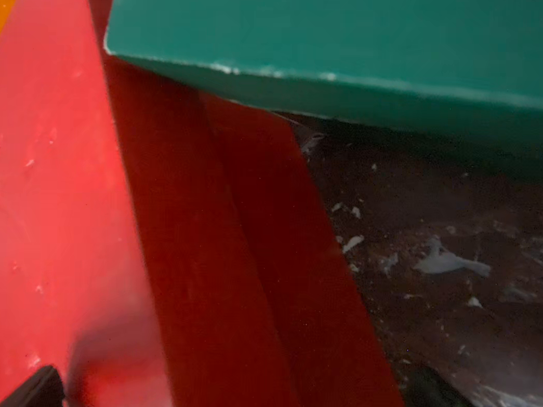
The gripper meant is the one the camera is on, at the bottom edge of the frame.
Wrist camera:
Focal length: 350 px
- sideways + vertical offset from gripper axis to the red box @ 22,201
A. 3.0 inches left, 1.0 inches down
B. 3.0 inches right, 1.0 inches down
C. 3.0 inches left, 1.0 inches up
D. 3.0 inches right, 1.0 inches up
- C
- depth from camera for the red box @ 22,201
A. 5.0 inches
B. 8.6 inches
- A
